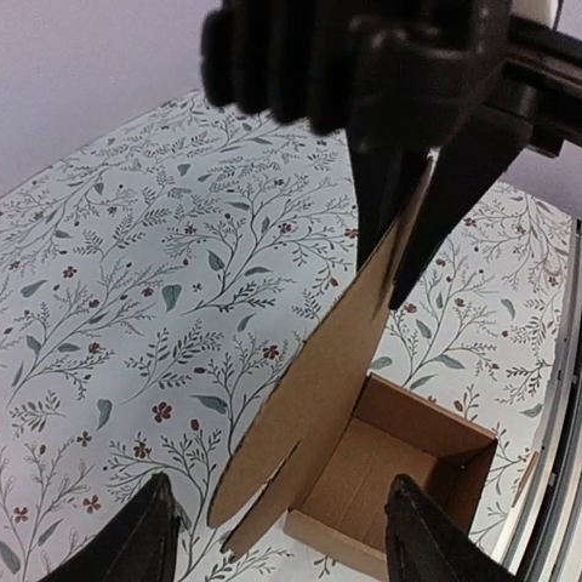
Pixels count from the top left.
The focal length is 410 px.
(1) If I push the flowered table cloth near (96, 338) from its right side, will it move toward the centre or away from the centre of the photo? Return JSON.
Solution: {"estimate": "away from the centre"}
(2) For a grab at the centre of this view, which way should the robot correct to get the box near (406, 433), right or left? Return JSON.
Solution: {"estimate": "right"}
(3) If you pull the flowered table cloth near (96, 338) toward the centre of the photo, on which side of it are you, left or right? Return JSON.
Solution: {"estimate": "right"}
